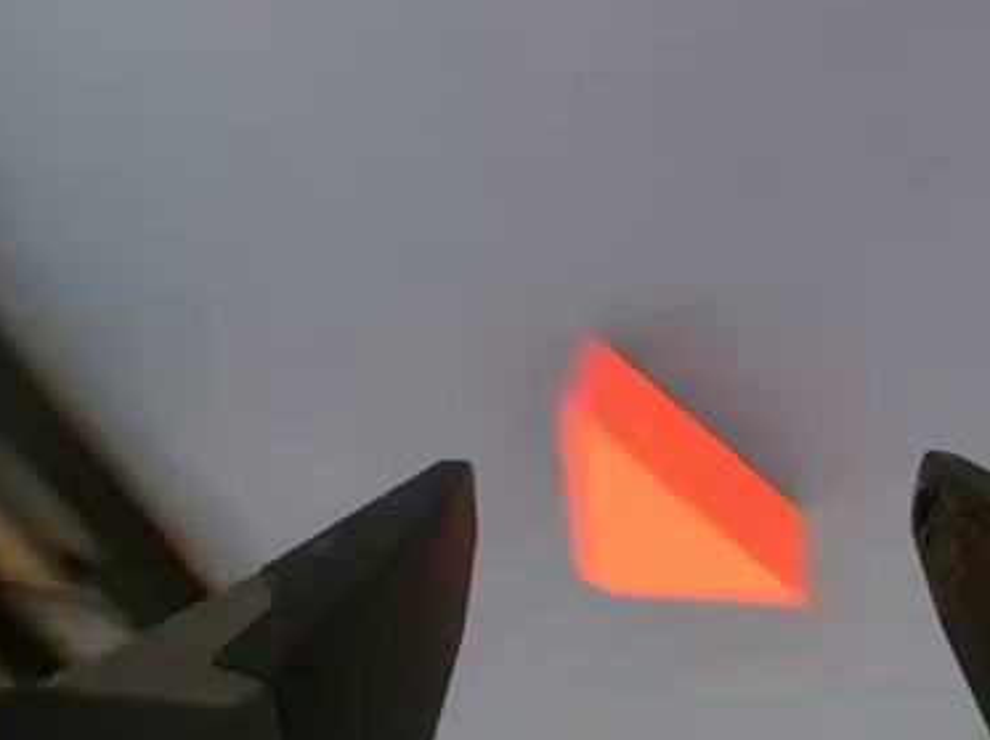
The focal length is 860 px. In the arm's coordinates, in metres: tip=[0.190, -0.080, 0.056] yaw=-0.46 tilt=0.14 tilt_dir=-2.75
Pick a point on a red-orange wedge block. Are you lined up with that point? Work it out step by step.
Red-orange wedge block: pixel (675, 510)
Spot straight below the gripper: (701, 281)
Gap right in the image ≈ -0.004 m
Gap up in the image ≈ -0.031 m
Image right, in the arm's axes = (cos(yaw), sin(yaw)) = (cos(-0.46), sin(-0.46)) = (0.896, -0.444)
Image up, in the arm's axes = (-sin(yaw), cos(yaw)) = (0.444, 0.896)
Move = gap right × image right + gap up × image up = -0.004 × (0.896, -0.444) + (-0.031) × (0.444, 0.896) = (-0.017, -0.026) m
New position = tip + move = (0.190, -0.080) + (-0.017, -0.026) = (0.173, -0.106) m
Length of the move = √((-0.017)² + (-0.026)²) = 0.031 m
Lined up (within 0.02 m)? 0.031 ≥ 0.02, so no
